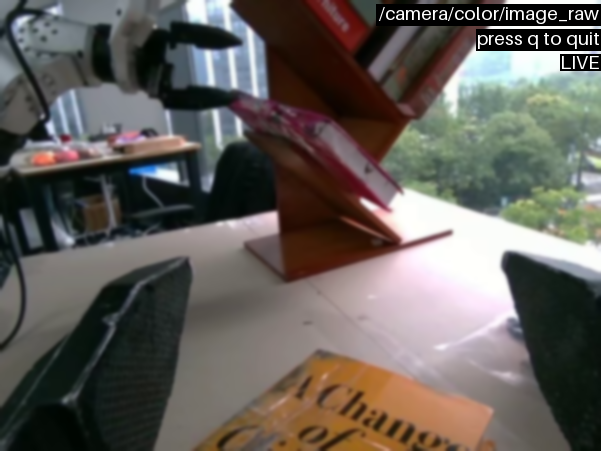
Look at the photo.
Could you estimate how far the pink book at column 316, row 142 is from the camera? ~18.7 in.
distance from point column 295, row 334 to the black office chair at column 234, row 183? ~25.4 in.
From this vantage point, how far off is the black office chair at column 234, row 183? ~40.9 in.
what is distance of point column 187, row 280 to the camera ~4.0 in.
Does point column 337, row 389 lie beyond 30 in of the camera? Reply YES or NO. NO.
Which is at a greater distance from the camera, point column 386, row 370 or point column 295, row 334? Point column 295, row 334.
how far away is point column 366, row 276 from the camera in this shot ~22.2 in.
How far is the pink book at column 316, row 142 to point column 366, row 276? ~7.6 in.
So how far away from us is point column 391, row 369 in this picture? ~15.0 in.
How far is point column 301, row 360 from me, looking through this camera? ~15.8 in.
